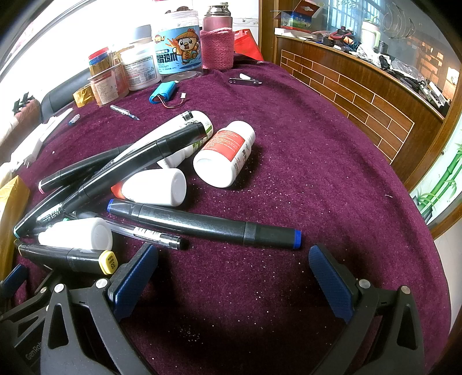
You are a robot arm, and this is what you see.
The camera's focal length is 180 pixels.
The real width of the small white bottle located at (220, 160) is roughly 3.4 cm.
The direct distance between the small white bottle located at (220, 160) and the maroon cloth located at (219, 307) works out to 10.7 cm.
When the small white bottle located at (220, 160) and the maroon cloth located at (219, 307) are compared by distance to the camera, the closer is the maroon cloth.
